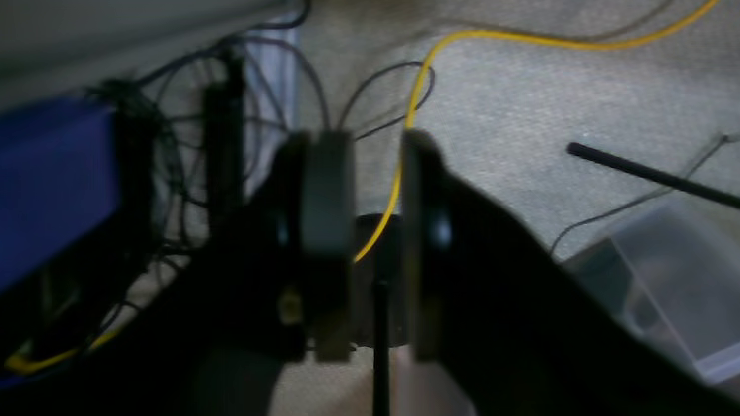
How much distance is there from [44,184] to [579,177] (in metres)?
0.68

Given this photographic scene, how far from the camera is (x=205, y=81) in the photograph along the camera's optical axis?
2.122 feet

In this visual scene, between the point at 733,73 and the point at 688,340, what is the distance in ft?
1.13

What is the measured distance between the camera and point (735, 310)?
553 millimetres

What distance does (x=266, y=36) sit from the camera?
626 millimetres

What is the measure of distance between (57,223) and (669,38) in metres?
0.70

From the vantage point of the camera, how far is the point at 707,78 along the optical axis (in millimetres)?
673

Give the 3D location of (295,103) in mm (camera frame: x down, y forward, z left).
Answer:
(-128, 667, 91)

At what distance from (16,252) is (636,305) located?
667 millimetres

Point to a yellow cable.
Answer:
(581, 45)

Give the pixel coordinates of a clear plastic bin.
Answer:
(732, 317)

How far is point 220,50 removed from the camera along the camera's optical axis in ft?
2.06

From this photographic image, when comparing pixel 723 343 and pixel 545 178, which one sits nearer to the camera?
pixel 723 343

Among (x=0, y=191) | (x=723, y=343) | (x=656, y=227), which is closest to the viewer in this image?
(x=0, y=191)

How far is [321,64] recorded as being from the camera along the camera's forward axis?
67.8cm

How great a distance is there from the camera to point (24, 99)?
17.9 cm

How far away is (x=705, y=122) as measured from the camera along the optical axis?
2.282 ft

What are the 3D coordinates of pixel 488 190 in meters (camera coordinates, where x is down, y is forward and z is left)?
(-0.025, 0.744, -0.162)
